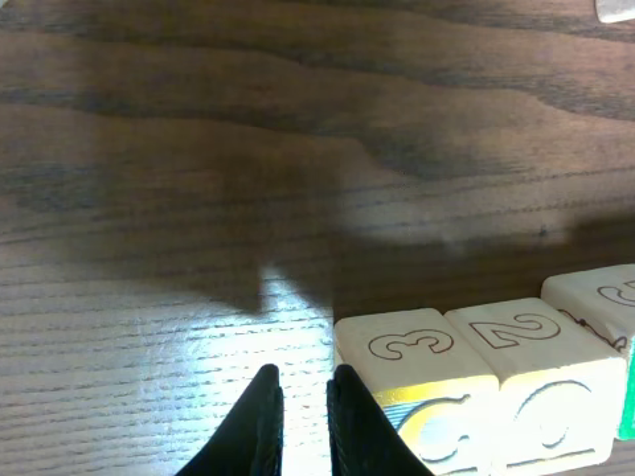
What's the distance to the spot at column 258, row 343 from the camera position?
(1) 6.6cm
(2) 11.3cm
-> (2)
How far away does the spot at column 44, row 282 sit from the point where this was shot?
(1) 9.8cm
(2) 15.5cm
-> (1)
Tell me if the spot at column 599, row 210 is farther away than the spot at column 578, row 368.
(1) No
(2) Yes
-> (2)
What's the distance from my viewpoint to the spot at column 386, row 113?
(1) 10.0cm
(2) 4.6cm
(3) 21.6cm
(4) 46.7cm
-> (1)
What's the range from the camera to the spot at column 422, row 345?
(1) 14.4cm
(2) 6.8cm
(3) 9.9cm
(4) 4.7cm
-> (3)
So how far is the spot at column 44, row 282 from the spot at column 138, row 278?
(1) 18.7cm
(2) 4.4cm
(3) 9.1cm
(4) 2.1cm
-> (4)
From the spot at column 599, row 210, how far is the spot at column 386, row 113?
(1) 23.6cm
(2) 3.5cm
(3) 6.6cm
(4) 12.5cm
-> (3)
